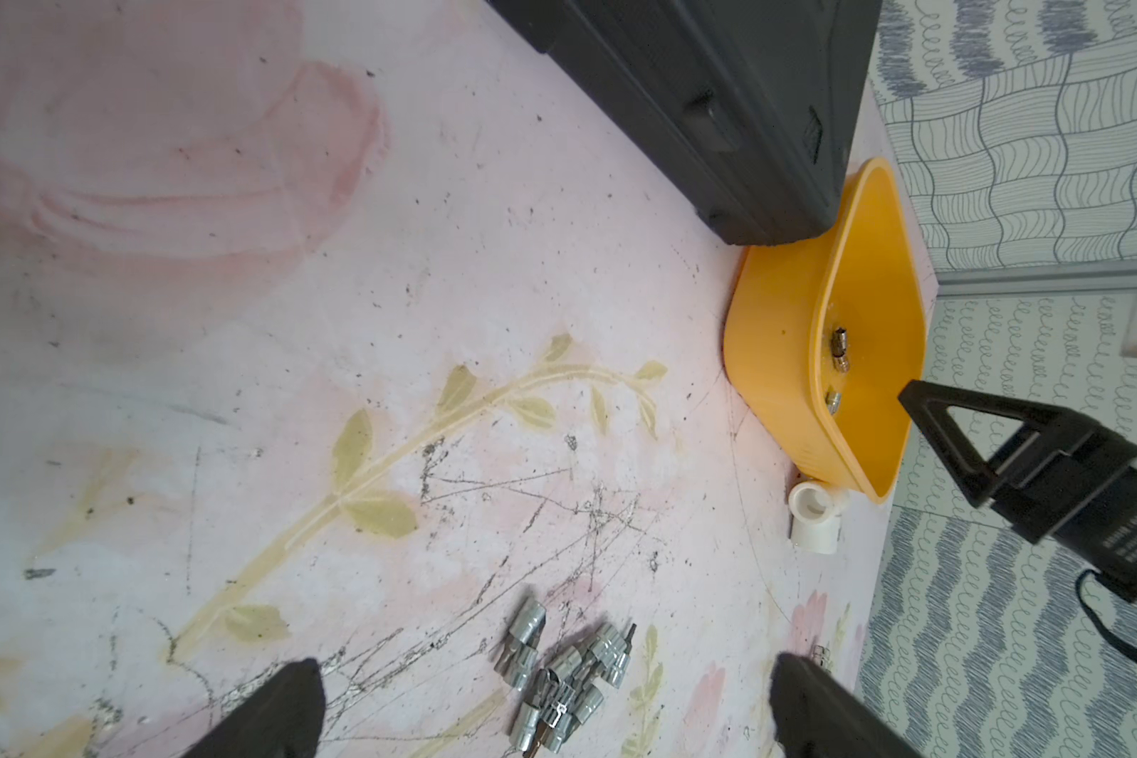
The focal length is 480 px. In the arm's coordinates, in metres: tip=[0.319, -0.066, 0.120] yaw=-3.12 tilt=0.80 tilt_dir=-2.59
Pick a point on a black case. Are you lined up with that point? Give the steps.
Black case: pixel (729, 84)
Spot straight below the gripper: (356, 546)
Offset right in the image ≈ 0.124 m
Offset up in the image ≈ 0.162 m
Image right, in the arm's axes = (cos(yaw), sin(yaw)) = (cos(-3.12), sin(-3.12)) = (-1.000, -0.022)
Image up, in the arm's axes = (-sin(yaw), cos(yaw)) = (0.022, -1.000)
Move = offset right × image right + offset up × image up = 0.124 × (-1.000, -0.022) + 0.162 × (0.022, -1.000) = (-0.120, -0.165) m
Target = tip + move = (0.319, -0.066) + (-0.120, -0.165) = (0.199, -0.231) m
Length of the move = √((-0.120)² + (-0.165)²) = 0.204 m
Lined up (within 0.02 m)? 0.204 ≥ 0.02, so no
